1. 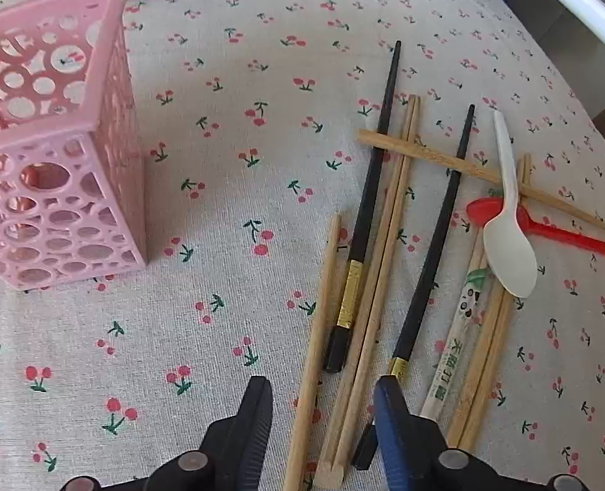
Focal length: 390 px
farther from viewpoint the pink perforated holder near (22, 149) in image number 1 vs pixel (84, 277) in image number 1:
Pixel (84, 277) in image number 1.
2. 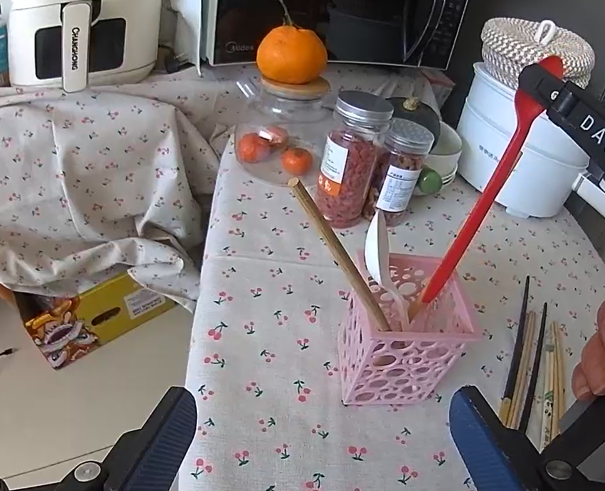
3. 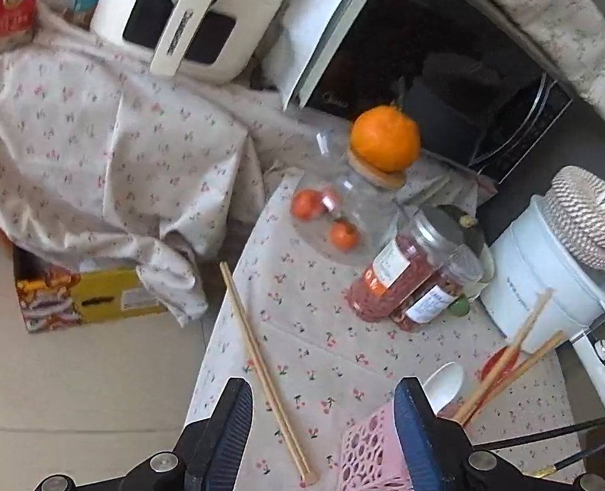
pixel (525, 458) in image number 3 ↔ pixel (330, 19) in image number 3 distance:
24.7 in.
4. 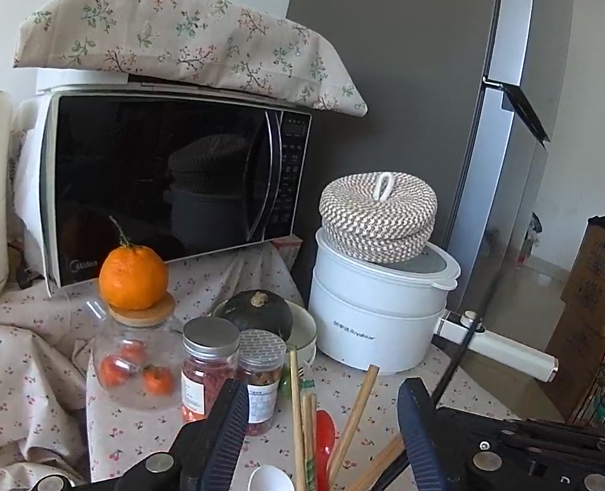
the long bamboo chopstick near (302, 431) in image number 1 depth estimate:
5.6 in.
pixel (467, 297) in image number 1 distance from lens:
7.2 in.
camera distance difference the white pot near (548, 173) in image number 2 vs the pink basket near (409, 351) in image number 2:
9.1 in.
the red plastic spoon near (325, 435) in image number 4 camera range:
9.9 in.
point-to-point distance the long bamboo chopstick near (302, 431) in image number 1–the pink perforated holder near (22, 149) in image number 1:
5.5 in.
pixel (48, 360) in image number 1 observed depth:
5.4 in.
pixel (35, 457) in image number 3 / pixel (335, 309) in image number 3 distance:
19.7 in.
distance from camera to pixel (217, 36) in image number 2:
17.6 in.
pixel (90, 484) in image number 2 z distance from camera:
2.5 in.
